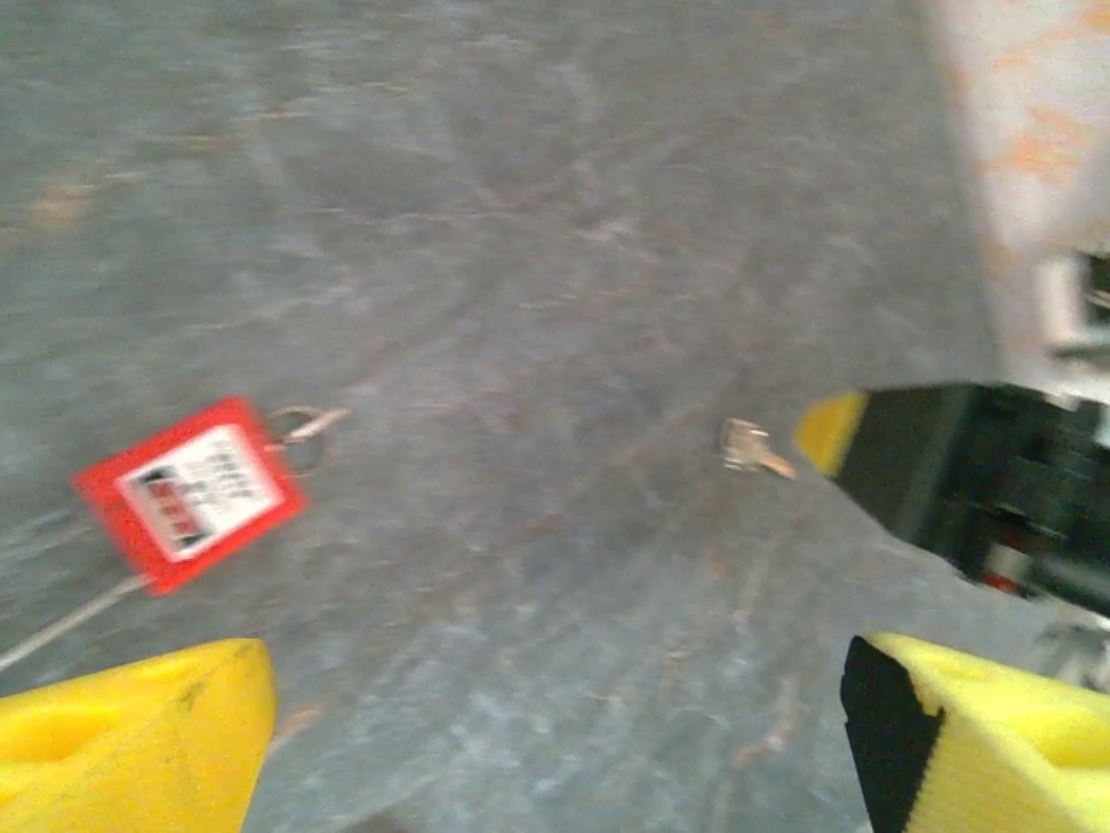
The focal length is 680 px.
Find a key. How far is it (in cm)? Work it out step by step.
Pixel: (755, 448)
Endpoints: (755, 472), (762, 427)
Apparent size = √((762 - 755)² + (472 - 427)²) = 46 px
Actual size ≈ 2.3 cm
Depth = focal length × actual size / apparent size = 680 × 2.3 / 46 = 34.0 cm
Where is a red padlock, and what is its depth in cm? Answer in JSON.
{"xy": [189, 491], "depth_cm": 18.5}
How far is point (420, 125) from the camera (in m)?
0.258
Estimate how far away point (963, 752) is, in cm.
6.6
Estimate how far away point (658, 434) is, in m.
0.308
